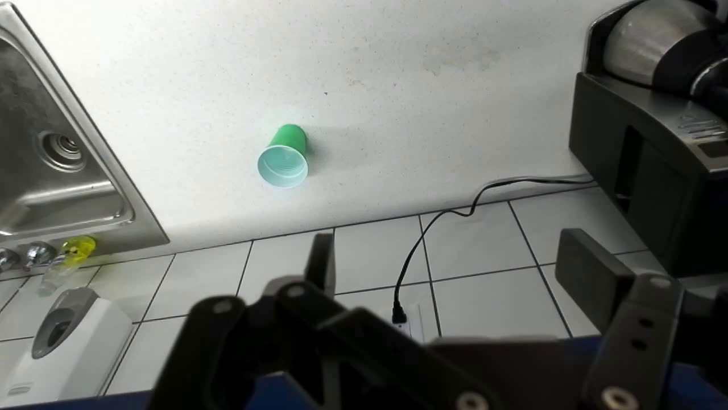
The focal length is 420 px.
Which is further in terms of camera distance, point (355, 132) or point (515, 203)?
point (515, 203)

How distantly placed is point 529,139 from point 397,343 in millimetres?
837

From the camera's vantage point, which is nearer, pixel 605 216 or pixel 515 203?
pixel 605 216

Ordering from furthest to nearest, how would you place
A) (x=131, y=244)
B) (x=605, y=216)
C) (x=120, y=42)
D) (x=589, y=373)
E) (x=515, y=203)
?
(x=131, y=244) > (x=515, y=203) > (x=605, y=216) > (x=120, y=42) > (x=589, y=373)

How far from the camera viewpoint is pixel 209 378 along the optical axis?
8.4 cm

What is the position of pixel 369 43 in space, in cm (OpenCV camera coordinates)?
(0.6, -28.2, 72.8)

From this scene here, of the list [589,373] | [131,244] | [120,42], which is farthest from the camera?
[131,244]

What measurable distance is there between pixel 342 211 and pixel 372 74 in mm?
330

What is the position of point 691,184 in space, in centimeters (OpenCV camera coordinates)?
(37.7, -2.4, 48.5)

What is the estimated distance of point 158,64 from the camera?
754 millimetres

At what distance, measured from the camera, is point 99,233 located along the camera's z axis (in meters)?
1.004

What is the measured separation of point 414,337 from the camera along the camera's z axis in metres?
0.710

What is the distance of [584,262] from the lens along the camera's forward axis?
0.455 ft

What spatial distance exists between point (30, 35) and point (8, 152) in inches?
13.18

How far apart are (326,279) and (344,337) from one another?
1.62 inches

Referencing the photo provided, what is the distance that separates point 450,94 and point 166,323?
729mm

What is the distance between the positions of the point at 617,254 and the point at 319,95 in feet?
2.057

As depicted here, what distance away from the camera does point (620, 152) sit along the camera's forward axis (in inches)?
24.88

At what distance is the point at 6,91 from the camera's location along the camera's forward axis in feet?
2.718

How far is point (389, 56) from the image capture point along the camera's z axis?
74.1 cm

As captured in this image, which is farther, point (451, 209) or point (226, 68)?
point (451, 209)

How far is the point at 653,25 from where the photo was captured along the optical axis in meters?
0.635

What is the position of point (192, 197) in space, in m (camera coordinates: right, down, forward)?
(-0.392, -0.017, 0.939)
